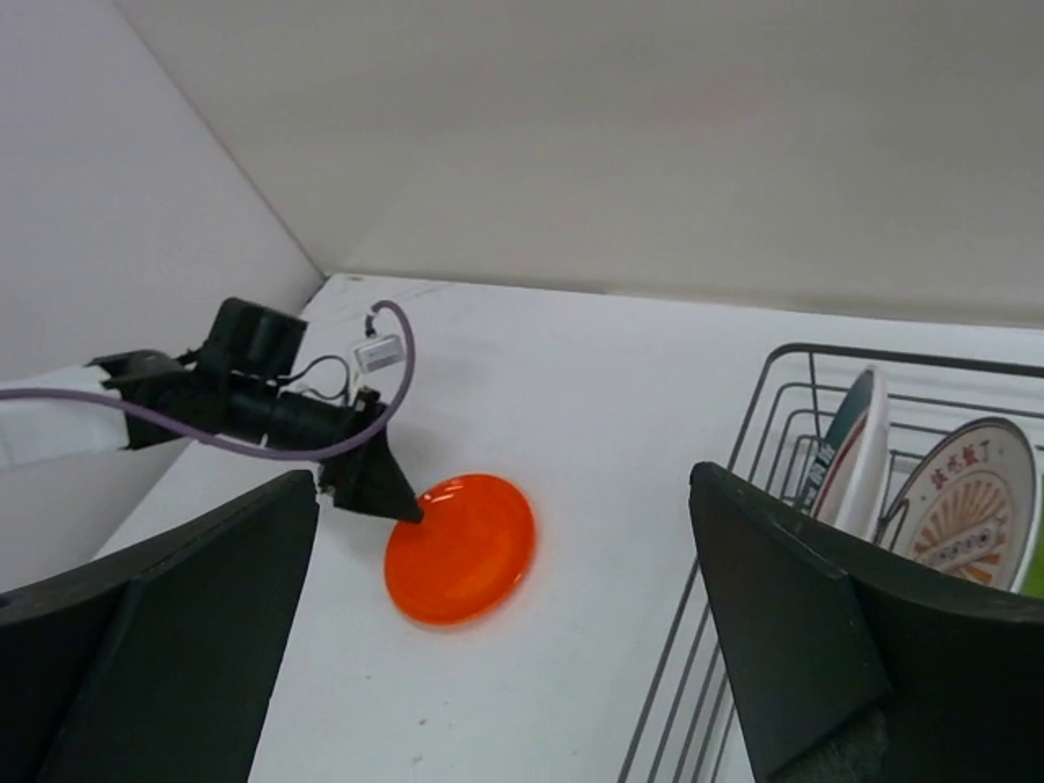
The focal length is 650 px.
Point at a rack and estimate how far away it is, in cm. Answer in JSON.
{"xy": [687, 738], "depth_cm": 44.1}
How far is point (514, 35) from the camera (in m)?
0.56
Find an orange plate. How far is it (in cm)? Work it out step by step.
Location: (454, 563)
Endpoints: (405, 614), (516, 488)
Size in pixels = √((516 - 405)² + (614 - 488)²) = 168 px
Physical size ≈ 14.9 cm
Distance from the camera = focal length · physical size / size in pixels = 650 · 14.9 / 168 = 57.6 cm
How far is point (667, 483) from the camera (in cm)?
57.3
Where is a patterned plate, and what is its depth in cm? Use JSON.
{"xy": [963, 517], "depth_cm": 38.1}
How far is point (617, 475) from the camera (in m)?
0.60
